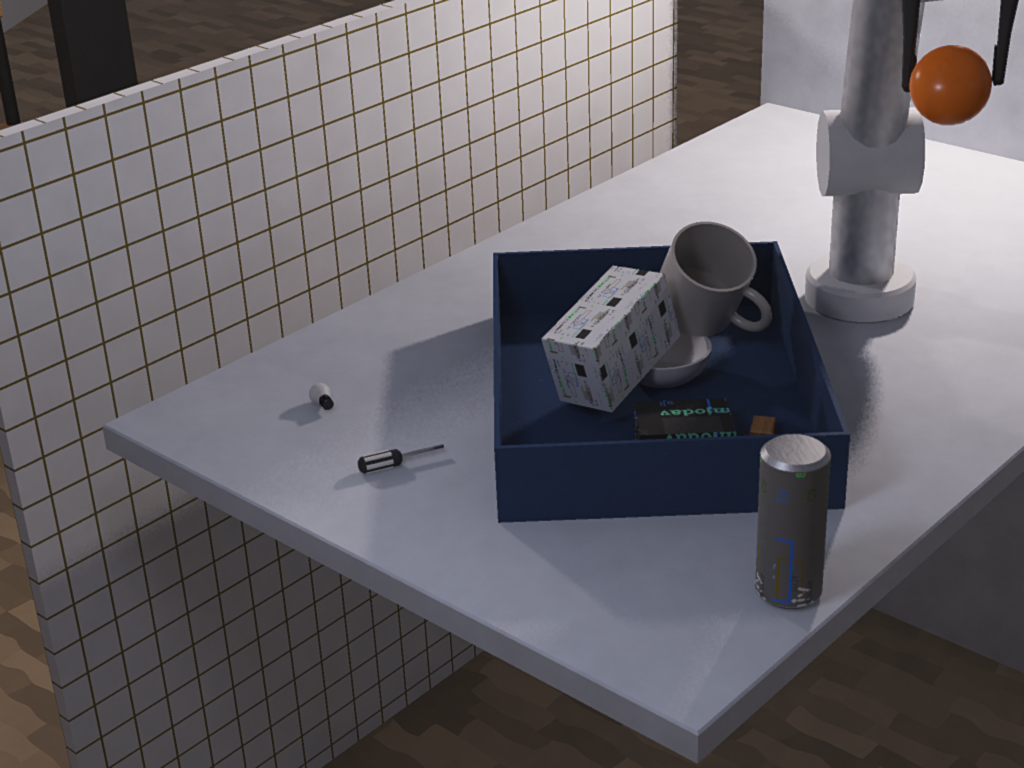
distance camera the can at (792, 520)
Its depth is about 1.26 m.

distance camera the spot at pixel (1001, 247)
Its depth is about 1.88 m.

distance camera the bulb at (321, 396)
Its depth is about 1.60 m.

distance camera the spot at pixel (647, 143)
Its depth is about 2.45 m.

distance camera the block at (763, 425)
Its depth is about 1.52 m.

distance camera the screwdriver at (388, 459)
Its depth is about 1.50 m.

